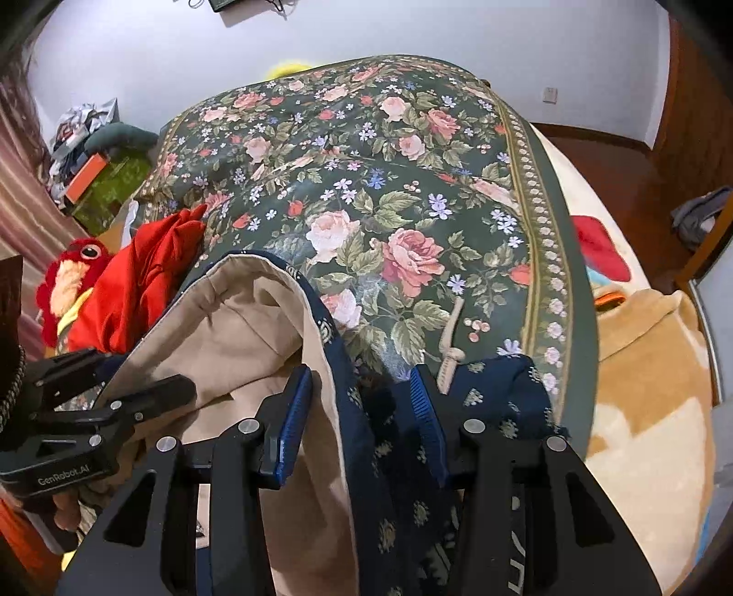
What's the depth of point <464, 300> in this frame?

about 7.6 in

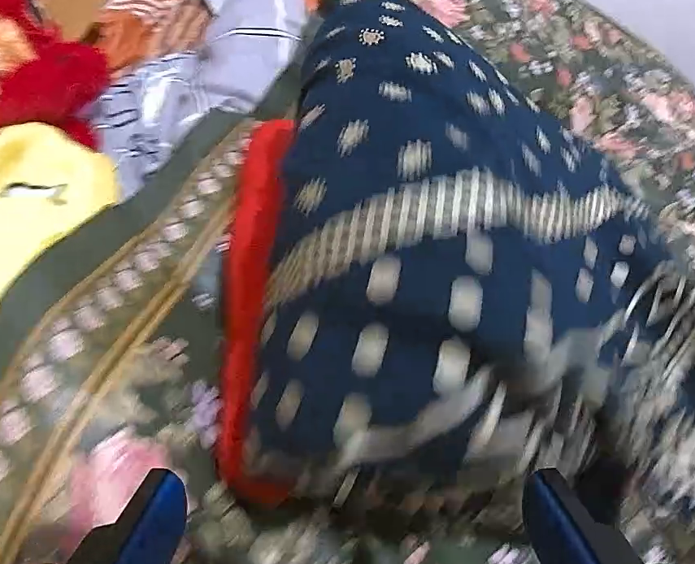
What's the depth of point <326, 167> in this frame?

about 6.0 in

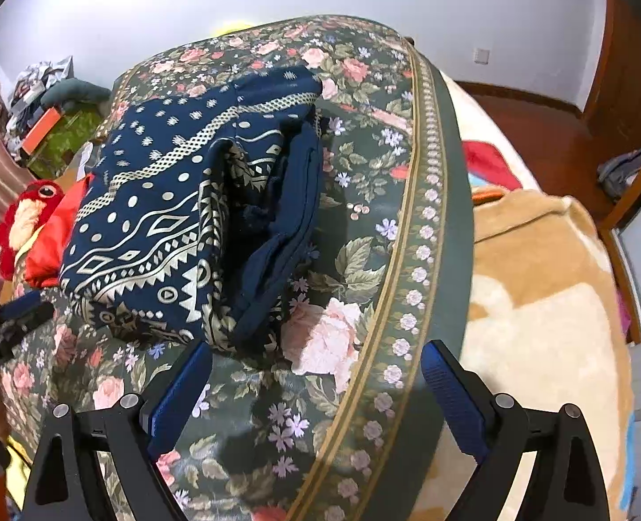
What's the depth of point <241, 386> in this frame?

about 6.0 in

